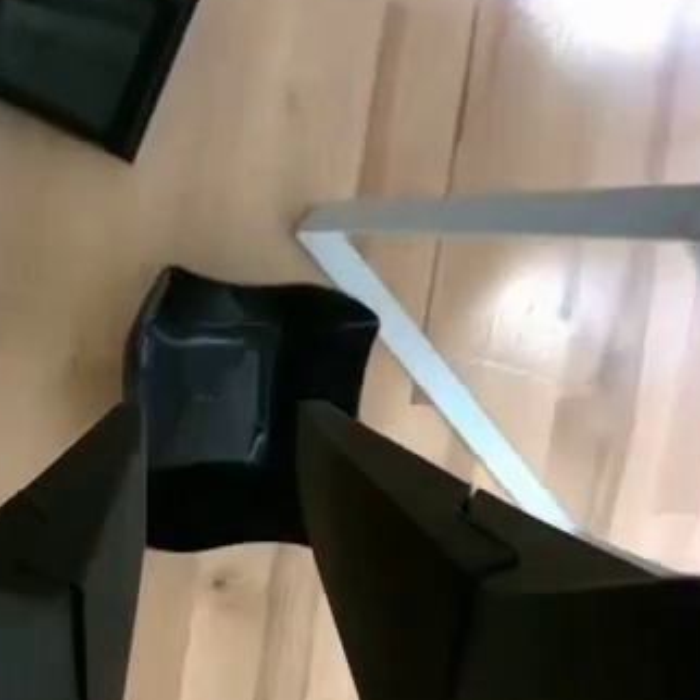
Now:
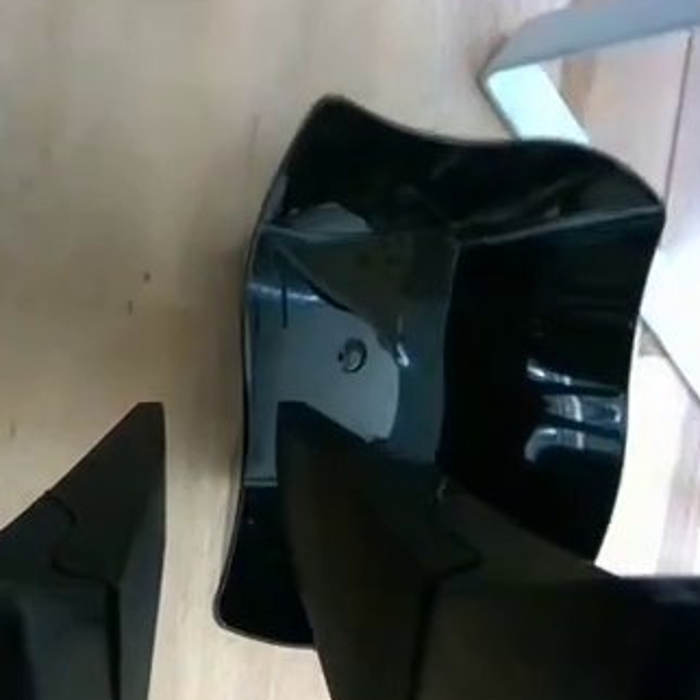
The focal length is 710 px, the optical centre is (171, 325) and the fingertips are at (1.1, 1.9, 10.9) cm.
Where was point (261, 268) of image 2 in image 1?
[145, 342]
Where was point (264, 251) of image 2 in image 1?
[147, 336]
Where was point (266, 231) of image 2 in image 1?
[147, 326]
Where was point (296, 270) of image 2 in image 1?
[165, 345]
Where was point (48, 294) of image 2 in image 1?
[28, 350]
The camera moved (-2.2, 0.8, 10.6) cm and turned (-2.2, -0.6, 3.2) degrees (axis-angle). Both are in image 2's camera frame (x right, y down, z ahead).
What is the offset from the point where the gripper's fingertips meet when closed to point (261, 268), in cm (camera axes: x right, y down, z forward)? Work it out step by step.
Same point in image 1: (145, 342)
Lens distortion: small
With the camera's turn undone = (145, 342) rotated by (2.2, 0.6, -3.2) degrees = (153, 316)
Shift in x = 153 − 261 = -108 px
Pixels from centre = 153 − 171 = -18 px
Depth = (focal length × move right − pixels from centre × move ahead) / shift = (710 × (-2.2) − (-18) × 10.6) / (-108) = (-1562 − (-190.8)) / (-108) = -1371.2 / (-108) = 12.7 cm
Right of the camera = (x − centre x) × depth / focal length = (261 − 171) × 12.7 / 710 = 1.6 cm
Down from the camera = (y − centre y) × depth / focal length = (268 − 325) × 12.7 / 710 = -1.0 cm
From the fingertips = (right, down, depth) − fingertips = (1.6, -1.0, 12.7) − (1.1, 1.9, 10.9) = (0.5, -2.9, 1.8) cm
Between the fingers? no
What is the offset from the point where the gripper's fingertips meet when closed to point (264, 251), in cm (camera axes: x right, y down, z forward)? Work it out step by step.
Same point in image 1: (147, 336)
Lens distortion: small
With the camera's turn undone = (147, 336) rotated by (2.2, 0.6, -3.2) degrees = (154, 310)
Shift in x = 154 − 264 = -110 px
Pixels from centre = 154 − 171 = -17 px
Depth = (focal length × move right − pixels from centre × move ahead) / shift = (710 × (-2.2) − (-17) × 10.6) / (-110) = (-1562 − (-180.2)) / (-110) = -1381.8 / (-110) = 12.6 cm
Right of the camera = (x − centre x) × depth / focal length = (264 − 171) × 12.6 / 710 = 1.7 cm
Down from the camera = (y − centre y) × depth / focal length = (251 − 325) × 12.6 / 710 = -1.3 cm
From the fingertips = (right, down, depth) − fingertips = (1.7, -1.3, 12.6) − (1.1, 1.9, 10.9) = (0.6, -3.2, 1.7) cm
Between the fingers? no
